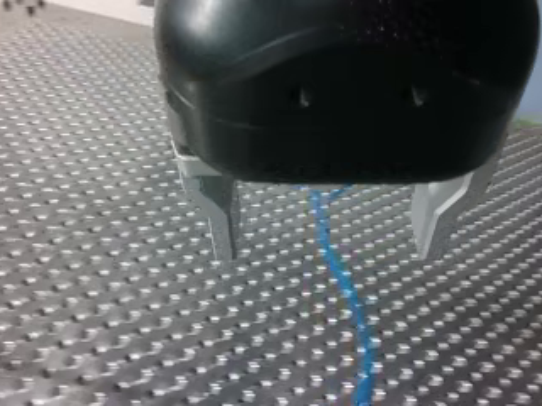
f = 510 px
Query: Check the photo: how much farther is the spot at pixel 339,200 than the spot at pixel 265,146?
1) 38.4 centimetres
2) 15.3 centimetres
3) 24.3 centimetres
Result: 1) 38.4 centimetres
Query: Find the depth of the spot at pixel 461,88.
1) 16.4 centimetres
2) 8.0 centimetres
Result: 2) 8.0 centimetres
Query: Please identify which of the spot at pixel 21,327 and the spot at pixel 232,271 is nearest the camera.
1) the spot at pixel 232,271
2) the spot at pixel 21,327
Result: 2) the spot at pixel 21,327
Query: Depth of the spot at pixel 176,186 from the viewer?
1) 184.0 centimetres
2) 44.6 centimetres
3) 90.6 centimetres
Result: 2) 44.6 centimetres
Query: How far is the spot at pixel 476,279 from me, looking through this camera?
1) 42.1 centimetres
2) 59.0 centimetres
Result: 1) 42.1 centimetres
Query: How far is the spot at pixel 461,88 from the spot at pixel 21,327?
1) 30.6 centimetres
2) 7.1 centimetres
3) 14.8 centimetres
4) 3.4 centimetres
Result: 1) 30.6 centimetres
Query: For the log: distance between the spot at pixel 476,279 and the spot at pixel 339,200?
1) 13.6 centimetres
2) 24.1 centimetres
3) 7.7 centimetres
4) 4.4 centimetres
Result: 1) 13.6 centimetres
